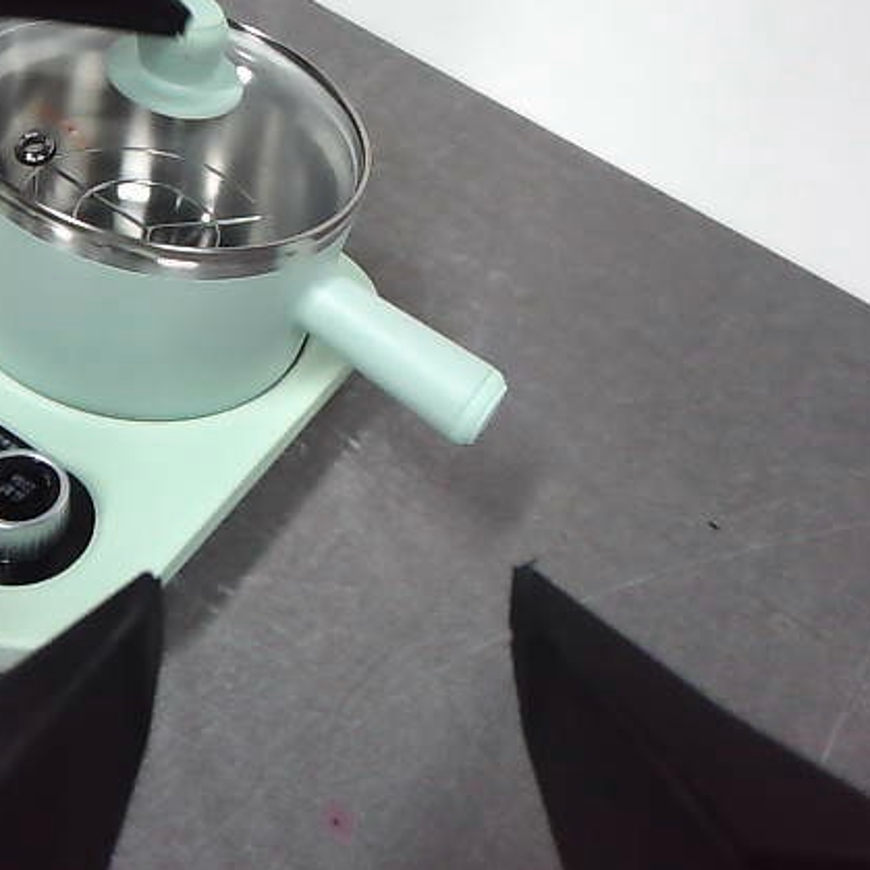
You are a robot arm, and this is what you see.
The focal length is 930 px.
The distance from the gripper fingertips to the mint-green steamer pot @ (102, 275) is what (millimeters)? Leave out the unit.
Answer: 210
